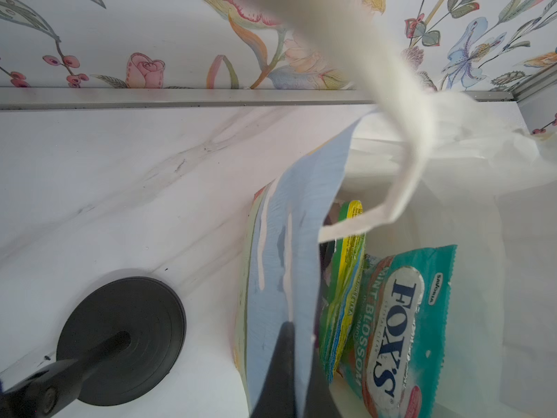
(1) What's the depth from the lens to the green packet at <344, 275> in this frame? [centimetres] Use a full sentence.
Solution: In this image, the depth of the green packet at <344, 275> is roughly 18.3 cm.
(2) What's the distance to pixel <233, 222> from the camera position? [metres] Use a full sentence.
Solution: The distance from the camera to pixel <233, 222> is 0.326 m.
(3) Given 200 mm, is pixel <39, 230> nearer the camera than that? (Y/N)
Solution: N
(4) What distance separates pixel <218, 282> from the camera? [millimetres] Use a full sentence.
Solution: Looking through the camera, pixel <218, 282> is about 305 mm away.
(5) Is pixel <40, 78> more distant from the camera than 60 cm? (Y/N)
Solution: N
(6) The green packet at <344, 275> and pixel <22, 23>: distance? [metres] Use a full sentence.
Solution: Going straight from the green packet at <344, 275> to pixel <22, 23> covers 0.393 m.
